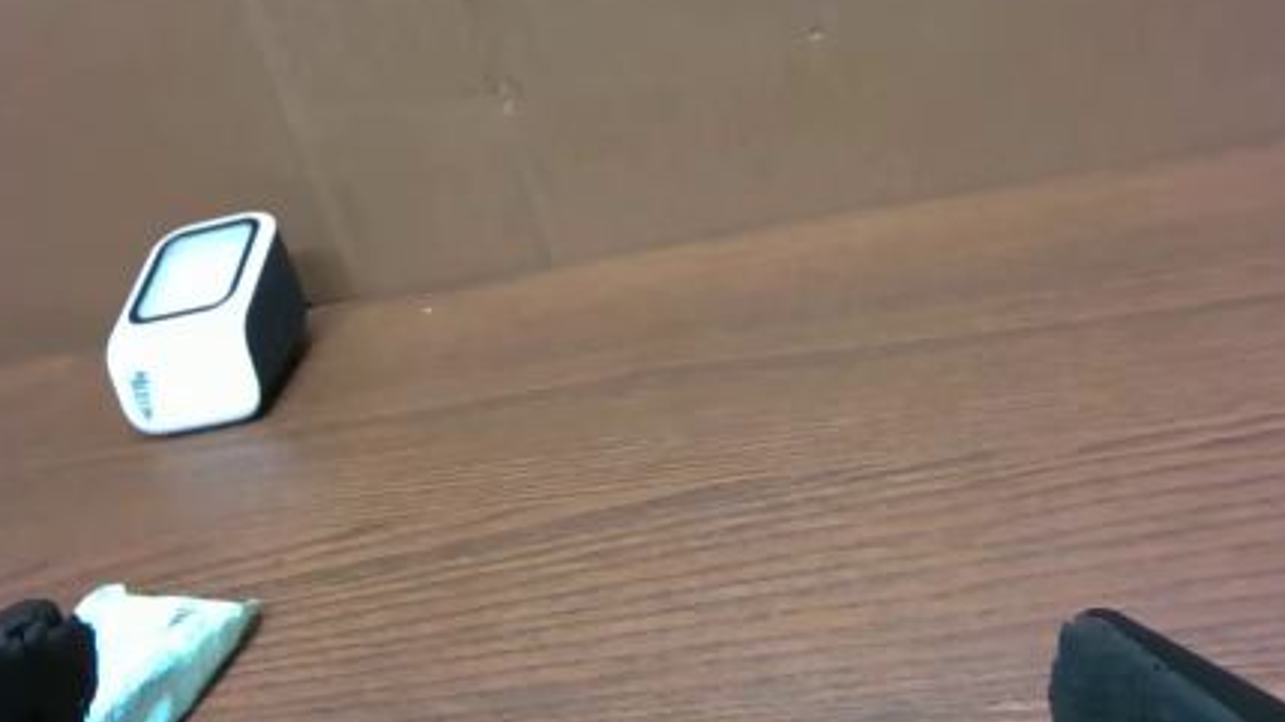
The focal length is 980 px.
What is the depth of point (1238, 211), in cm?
49.5
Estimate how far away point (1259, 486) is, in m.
0.331
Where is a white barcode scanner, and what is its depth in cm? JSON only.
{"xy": [211, 331], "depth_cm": 54.9}
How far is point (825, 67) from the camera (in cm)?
57.3
